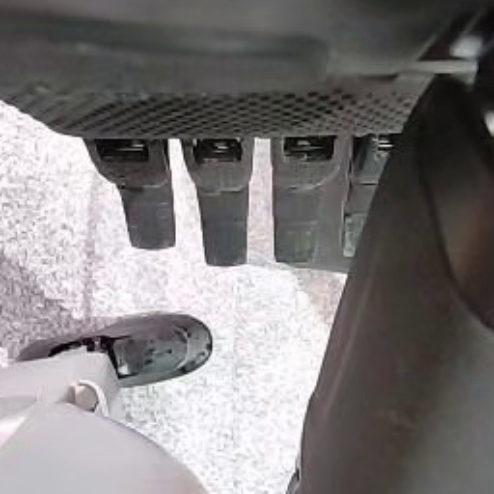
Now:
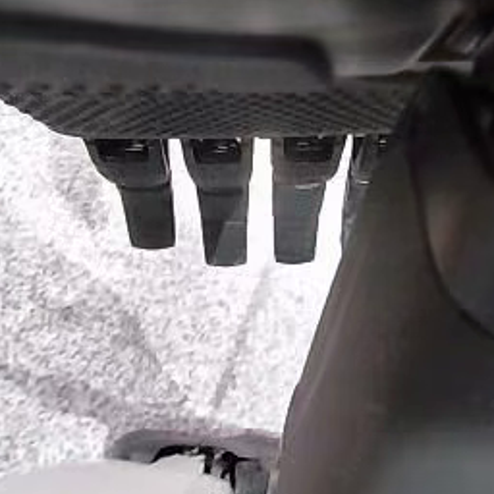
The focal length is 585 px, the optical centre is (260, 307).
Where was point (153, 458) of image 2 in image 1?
[49, 359]
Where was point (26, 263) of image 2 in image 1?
out of view
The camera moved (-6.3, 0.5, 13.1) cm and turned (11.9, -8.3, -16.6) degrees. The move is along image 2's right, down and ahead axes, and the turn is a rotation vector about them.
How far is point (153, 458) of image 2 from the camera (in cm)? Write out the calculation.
Match in image 1: (49, 359)
Lens distortion: small
Without the rotation = (49, 359) rotated by (-11.9, 8.3, 16.6) degrees = (112, 428)
Parallax in x = 112 - 153 = -41 px
Pixels from centre = 112 - 260 = -148 px
Depth = (focal length × move right - pixels from centre × move ahead) / parallax = (585 × (-6.3) - (-148) × 13.1) / (-41) = (-3685.5 - (-1938.8)) / (-41) = -1746.7 / (-41) = 42.6 cm
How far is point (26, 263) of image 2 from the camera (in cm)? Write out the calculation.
Match in image 1: out of view, so can't triangulate
Depth ≈ 46.2 cm
